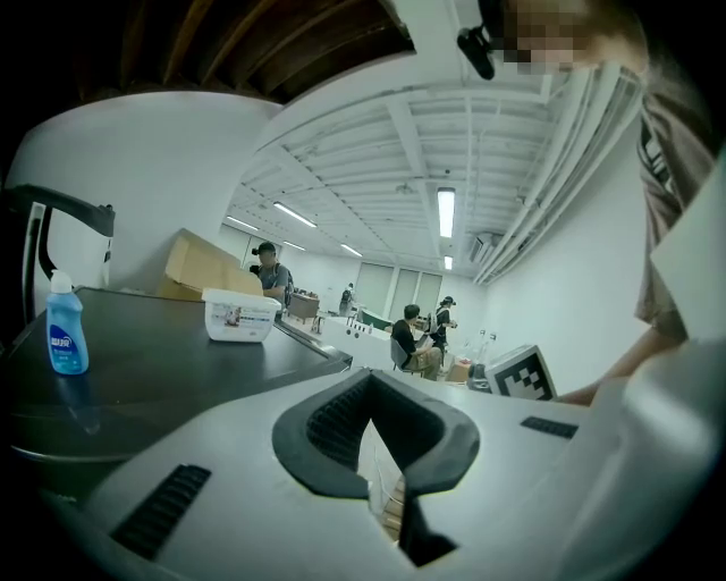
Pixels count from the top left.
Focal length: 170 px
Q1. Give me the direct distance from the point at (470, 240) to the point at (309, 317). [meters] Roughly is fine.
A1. about 4.4 metres

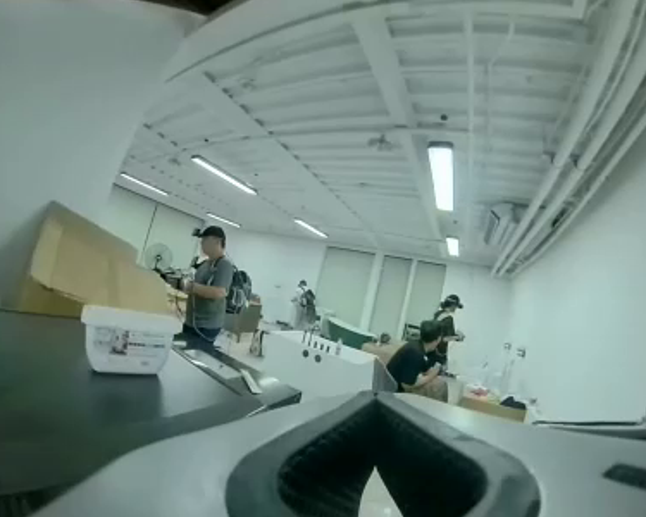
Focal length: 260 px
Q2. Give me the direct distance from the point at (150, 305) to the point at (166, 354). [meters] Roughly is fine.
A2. about 0.7 metres

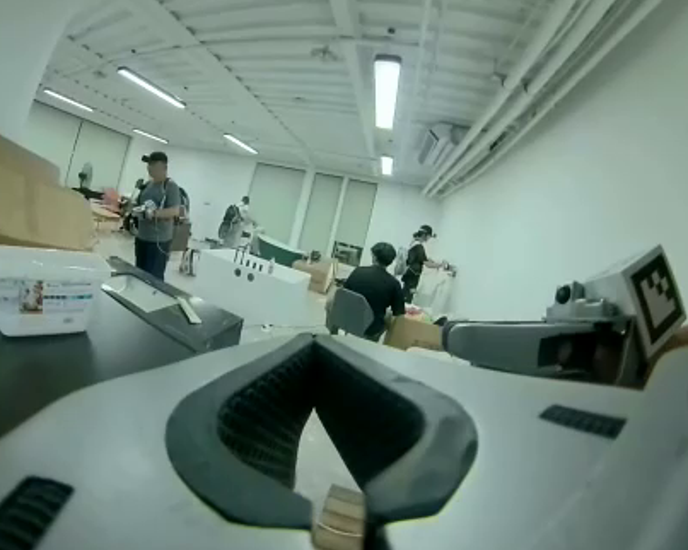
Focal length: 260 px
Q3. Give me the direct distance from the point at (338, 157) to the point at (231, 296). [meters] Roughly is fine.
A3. about 3.0 metres

